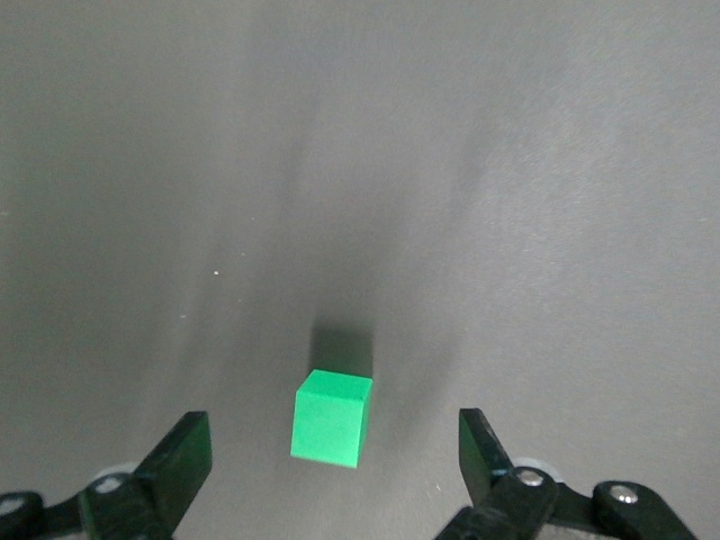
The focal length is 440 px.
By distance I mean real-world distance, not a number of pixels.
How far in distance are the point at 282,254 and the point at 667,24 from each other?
8.94 inches

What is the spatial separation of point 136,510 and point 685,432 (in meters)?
0.261

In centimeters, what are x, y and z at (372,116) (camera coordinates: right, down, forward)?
(0.5, -8.6, 23.5)

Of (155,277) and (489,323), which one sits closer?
(489,323)

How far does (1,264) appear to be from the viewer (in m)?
0.278

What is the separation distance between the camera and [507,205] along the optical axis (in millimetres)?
230

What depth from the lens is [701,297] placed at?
0.726ft

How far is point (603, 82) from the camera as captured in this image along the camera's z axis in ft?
0.714

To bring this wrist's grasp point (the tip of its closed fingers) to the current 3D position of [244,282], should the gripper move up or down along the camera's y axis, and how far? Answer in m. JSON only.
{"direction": "up", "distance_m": 0.058}

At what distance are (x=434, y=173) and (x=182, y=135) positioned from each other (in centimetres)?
14.6

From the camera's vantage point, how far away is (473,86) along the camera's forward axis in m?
0.227

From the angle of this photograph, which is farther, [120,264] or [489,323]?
[120,264]

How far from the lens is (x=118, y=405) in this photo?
10.85 inches

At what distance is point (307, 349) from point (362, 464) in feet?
0.248

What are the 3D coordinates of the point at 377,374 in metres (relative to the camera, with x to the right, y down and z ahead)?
(0.008, 0.057, 0.250)

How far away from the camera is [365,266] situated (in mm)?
244

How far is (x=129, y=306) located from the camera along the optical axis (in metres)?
0.267

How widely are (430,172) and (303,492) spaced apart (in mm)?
203

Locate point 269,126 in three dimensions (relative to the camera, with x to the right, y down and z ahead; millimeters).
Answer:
(-53, -83, 244)

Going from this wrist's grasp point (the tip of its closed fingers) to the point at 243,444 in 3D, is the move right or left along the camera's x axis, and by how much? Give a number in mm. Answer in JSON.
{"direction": "left", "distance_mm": 63}

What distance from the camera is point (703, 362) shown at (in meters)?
0.224

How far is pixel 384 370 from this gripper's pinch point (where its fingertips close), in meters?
0.088

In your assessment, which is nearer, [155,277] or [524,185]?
[524,185]

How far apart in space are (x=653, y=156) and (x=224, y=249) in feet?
0.770

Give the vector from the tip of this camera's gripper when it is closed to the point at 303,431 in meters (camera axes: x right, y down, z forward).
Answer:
(-0.020, 0.016, 0.053)
